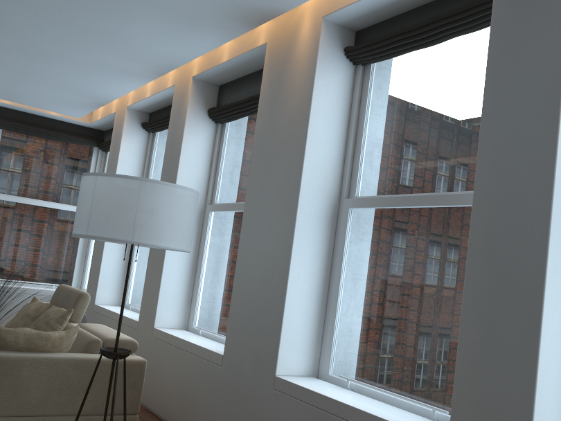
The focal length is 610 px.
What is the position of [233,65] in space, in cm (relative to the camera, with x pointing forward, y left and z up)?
(524, 40, 124)

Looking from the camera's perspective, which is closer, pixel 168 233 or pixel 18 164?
pixel 168 233

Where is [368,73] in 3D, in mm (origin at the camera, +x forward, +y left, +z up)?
(4112, -589, 918)

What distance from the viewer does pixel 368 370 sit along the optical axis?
359 centimetres

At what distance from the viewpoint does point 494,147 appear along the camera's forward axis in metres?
2.67

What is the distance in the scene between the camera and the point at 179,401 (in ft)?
15.9

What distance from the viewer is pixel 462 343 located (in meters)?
2.64

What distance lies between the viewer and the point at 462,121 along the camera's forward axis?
335cm

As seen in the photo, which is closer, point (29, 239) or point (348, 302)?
point (348, 302)

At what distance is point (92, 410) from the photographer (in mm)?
4095

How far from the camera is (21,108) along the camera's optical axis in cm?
818

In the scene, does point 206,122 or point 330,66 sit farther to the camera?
point 206,122

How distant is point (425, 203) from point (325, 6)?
152 centimetres

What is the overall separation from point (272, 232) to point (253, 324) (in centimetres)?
63

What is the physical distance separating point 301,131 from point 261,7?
846mm

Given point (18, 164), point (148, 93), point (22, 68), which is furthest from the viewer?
point (18, 164)

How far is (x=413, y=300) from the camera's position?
3385 millimetres

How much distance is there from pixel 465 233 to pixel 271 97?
1.87 metres

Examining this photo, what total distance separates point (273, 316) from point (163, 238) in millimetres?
930

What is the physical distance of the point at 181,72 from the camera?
5989mm

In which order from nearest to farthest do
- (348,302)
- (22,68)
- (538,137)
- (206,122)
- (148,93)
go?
(538,137) → (348,302) → (206,122) → (22,68) → (148,93)

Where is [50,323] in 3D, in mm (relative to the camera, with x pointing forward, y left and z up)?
(4776, 1772, -872)

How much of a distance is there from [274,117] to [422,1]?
128cm
